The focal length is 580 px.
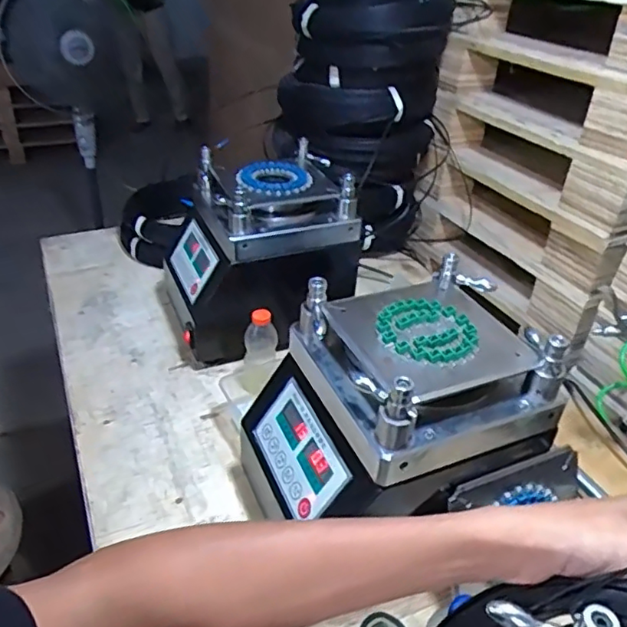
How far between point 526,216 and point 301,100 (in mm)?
519

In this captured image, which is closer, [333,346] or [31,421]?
[333,346]

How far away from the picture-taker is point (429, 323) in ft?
2.00

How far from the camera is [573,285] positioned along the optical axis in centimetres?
108.8

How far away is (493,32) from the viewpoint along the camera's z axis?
118.1cm

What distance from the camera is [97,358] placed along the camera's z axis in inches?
37.39

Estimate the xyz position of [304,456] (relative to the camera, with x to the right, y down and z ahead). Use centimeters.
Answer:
(-0.9, 15.1, 60.8)

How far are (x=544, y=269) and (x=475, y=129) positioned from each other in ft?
1.26

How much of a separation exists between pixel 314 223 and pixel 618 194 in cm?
50.4

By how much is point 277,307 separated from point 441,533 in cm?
67.7

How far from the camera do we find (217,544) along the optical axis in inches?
13.70

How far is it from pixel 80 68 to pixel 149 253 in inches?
43.33

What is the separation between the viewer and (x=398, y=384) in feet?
1.60

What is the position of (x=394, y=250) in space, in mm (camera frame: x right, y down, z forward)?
(187, -146, 1331)

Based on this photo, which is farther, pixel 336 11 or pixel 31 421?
pixel 31 421

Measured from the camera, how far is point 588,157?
975 mm

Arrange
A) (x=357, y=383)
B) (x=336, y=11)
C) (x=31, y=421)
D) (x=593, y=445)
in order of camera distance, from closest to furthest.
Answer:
(x=357, y=383) → (x=593, y=445) → (x=336, y=11) → (x=31, y=421)

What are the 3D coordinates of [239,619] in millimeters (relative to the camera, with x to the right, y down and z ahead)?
(-43, 179, 337)

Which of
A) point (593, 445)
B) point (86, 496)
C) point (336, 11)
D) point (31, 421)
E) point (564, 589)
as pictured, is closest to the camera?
point (564, 589)

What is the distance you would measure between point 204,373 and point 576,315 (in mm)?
694

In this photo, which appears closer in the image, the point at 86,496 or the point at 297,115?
the point at 86,496

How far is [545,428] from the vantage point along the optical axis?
59.6 cm

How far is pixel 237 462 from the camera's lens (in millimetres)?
790
